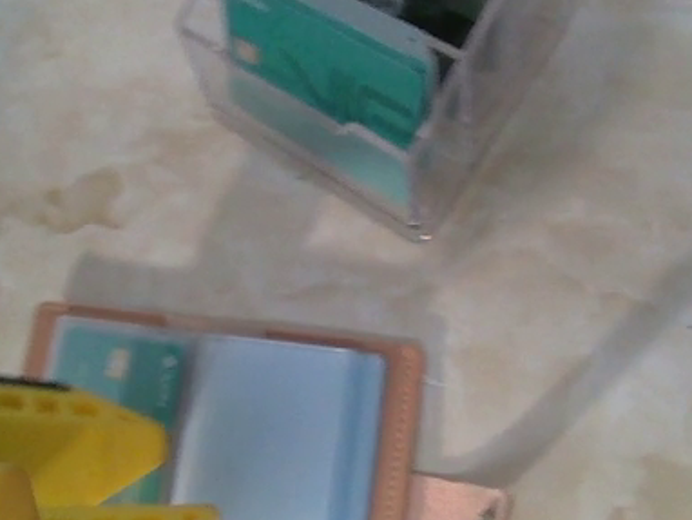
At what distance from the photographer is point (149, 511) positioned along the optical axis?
0.20 meters

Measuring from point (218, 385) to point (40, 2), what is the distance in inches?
8.21

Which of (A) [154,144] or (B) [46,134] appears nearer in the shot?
(A) [154,144]

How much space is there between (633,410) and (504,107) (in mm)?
105

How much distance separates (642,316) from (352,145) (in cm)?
10.4

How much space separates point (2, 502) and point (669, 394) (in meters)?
0.18

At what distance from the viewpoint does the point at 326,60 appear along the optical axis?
0.22 meters

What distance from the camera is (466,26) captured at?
207 millimetres

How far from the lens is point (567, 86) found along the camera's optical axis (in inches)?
9.41

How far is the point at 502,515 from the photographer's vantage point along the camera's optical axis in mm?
220

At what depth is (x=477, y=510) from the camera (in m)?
0.22

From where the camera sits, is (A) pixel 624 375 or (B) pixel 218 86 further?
(B) pixel 218 86

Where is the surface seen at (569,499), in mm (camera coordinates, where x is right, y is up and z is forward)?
(68, -72, 214)

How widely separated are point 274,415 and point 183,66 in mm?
151

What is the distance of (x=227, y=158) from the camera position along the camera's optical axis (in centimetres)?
28.3

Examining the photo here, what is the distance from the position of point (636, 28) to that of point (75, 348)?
23.8cm

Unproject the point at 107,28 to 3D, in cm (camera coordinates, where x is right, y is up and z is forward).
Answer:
(-10.6, 10.4, 31.9)

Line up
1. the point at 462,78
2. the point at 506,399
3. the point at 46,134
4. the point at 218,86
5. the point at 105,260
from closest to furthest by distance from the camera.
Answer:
the point at 462,78
the point at 506,399
the point at 218,86
the point at 105,260
the point at 46,134

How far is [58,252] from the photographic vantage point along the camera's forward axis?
0.995 ft

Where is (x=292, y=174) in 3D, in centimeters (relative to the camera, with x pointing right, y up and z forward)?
(-2.0, 3.2, 27.0)

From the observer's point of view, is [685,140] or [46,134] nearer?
[685,140]

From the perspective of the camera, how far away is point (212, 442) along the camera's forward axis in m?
0.25

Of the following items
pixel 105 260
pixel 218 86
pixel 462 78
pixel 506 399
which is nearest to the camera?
pixel 462 78
